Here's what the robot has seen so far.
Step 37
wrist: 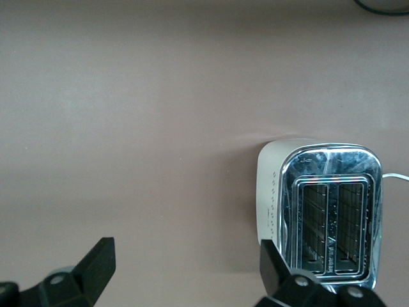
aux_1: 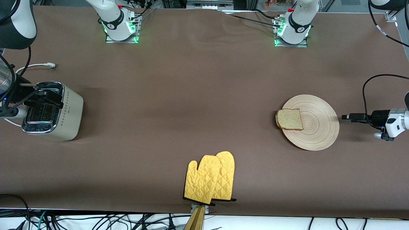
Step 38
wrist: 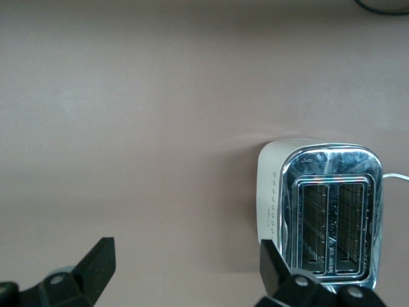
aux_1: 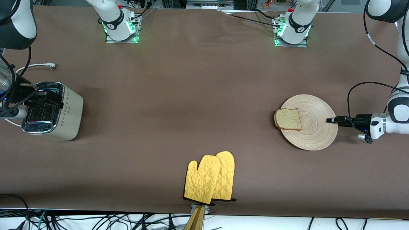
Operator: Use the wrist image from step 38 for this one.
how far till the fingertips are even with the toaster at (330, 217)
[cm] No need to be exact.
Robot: 19
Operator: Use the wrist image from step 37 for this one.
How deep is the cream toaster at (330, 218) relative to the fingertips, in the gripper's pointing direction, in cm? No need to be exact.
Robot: 19
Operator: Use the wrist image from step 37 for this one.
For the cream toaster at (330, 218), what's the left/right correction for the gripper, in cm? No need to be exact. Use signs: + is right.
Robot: 19
